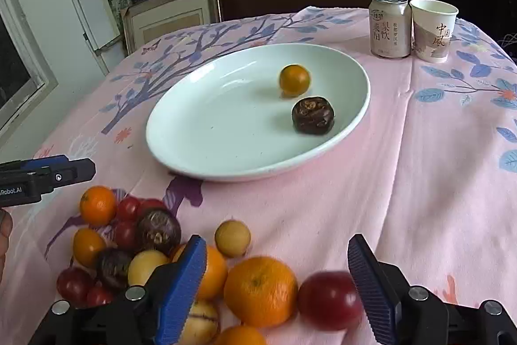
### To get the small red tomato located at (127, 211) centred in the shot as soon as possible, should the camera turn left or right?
left

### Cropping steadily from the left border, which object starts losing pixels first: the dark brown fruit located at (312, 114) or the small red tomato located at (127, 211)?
the small red tomato

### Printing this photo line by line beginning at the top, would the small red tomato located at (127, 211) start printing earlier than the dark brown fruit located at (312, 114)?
no

